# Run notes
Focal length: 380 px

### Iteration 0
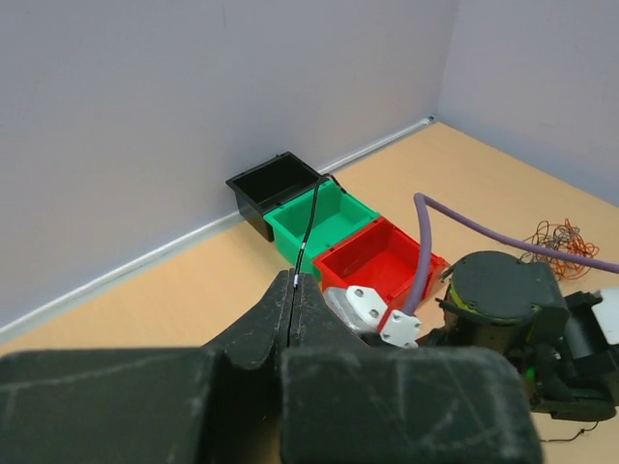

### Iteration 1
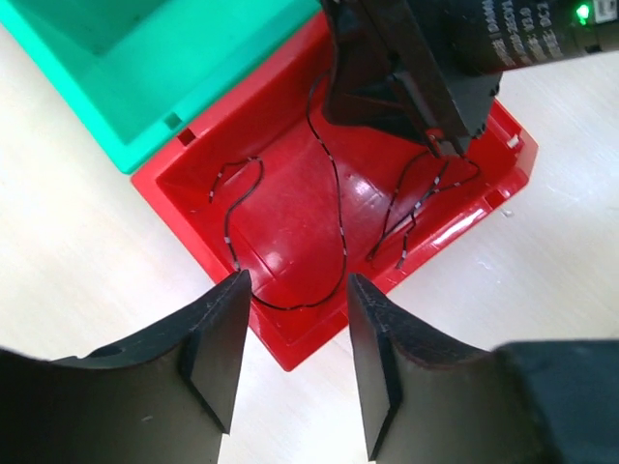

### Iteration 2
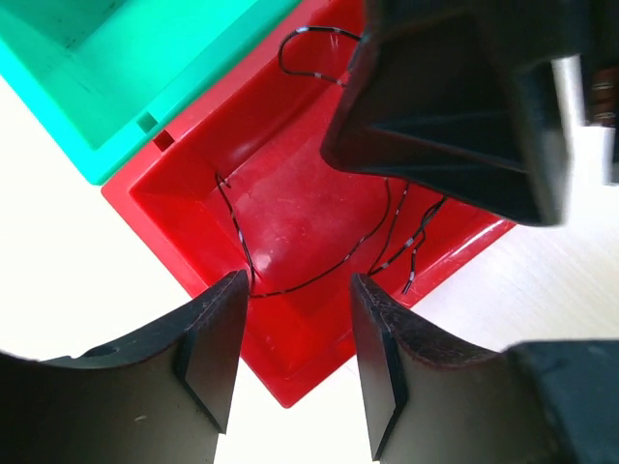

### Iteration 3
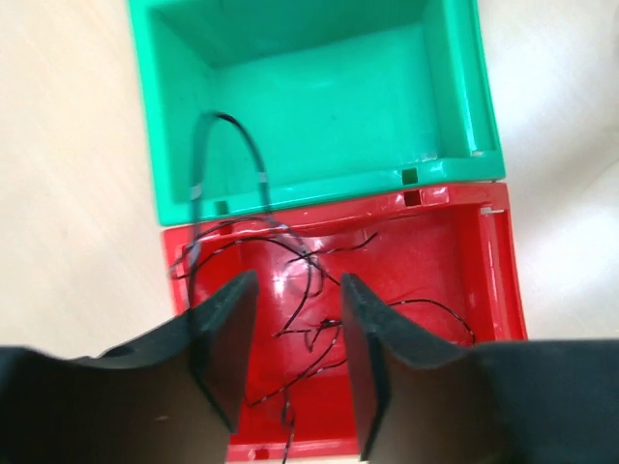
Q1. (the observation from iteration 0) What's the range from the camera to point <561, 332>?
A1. 25.1 cm

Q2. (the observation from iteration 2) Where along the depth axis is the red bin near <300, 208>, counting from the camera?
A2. 22.4 cm


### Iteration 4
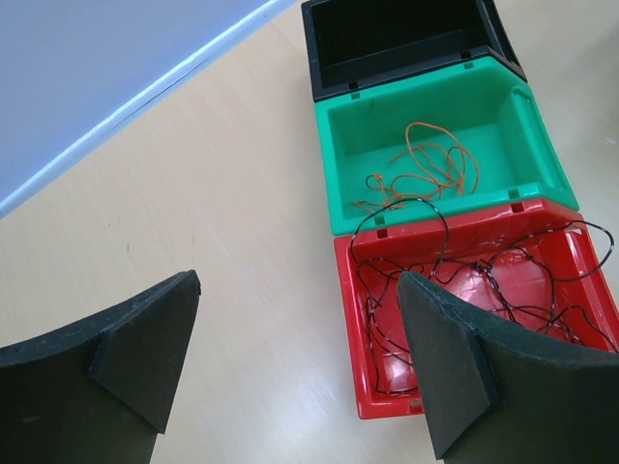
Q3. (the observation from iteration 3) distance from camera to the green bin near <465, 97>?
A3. 19.6 cm

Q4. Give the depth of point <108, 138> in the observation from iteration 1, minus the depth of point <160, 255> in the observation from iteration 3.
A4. -9.9 cm

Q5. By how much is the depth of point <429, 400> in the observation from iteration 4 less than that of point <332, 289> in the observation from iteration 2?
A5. 11.0 cm

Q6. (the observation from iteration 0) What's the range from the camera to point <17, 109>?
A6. 42.8 cm

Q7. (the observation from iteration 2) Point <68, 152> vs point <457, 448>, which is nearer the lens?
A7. point <457, 448>

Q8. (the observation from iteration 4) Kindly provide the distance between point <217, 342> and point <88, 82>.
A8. 34.5 cm

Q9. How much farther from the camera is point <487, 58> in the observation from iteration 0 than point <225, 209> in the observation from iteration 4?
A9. 39.8 cm

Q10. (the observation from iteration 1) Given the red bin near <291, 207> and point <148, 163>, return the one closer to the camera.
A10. point <148, 163>

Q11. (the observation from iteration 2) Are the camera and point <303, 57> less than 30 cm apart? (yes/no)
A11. yes

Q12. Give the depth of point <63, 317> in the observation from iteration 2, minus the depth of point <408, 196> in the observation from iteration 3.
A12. 6.9 cm

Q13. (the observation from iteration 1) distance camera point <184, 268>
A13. 25.6 cm

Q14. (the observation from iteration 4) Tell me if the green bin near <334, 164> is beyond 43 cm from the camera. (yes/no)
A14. no

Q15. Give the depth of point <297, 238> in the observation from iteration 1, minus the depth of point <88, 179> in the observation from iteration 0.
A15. -27.4 cm

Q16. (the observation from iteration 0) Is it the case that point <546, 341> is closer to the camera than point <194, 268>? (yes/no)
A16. yes

